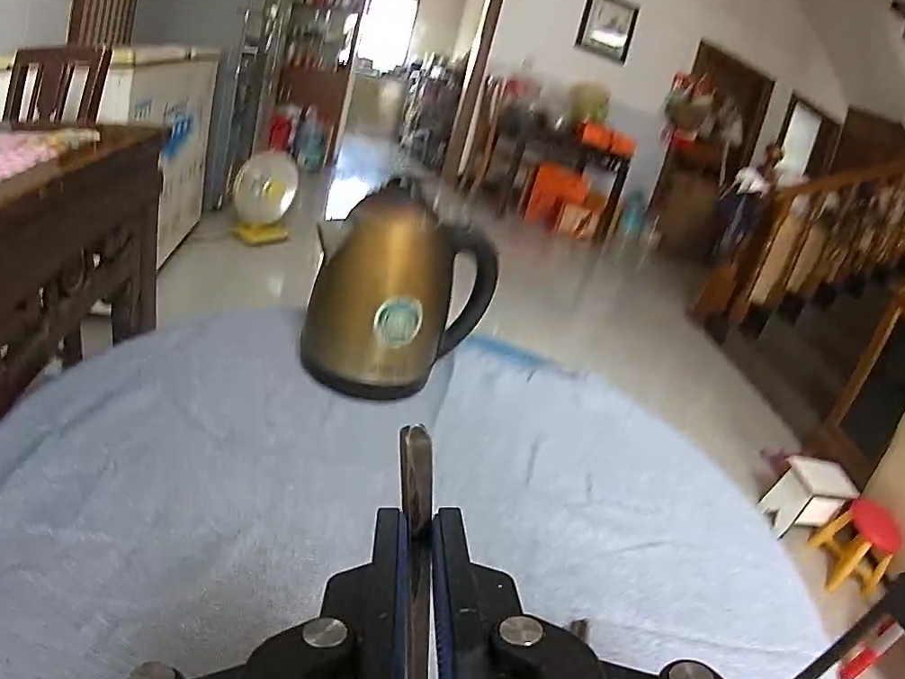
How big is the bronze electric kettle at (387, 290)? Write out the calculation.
Physical span ≈ 21.9 cm
Edges: (322, 382), (437, 220)
Apparent span = √((437 − 322)² + (382 − 220)²) = 199 px
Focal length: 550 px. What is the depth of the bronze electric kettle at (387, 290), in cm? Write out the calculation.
Depth = focal length × physical span ÷ apparent span = 550 × 21.9 ÷ 199 = 60.5 cm
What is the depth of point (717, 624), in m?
0.432
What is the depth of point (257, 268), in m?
2.247
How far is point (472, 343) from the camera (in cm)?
78.8
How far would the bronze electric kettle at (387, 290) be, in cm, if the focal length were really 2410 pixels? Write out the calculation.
Depth = focal length × physical span ÷ apparent span = 2410 × 21.9 ÷ 199 = 265.2 cm
